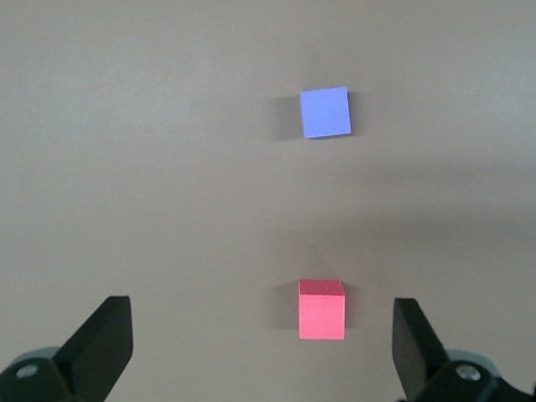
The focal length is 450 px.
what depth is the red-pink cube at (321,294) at It's roughly 23.6 inches from the lens.
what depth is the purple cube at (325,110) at It's roughly 22.8 inches from the lens.
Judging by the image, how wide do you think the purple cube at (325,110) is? Somewhere near 2.3 inches.
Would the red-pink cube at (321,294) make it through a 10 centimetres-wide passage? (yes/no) Yes.
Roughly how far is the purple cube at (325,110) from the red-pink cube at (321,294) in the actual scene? ~9.8 inches
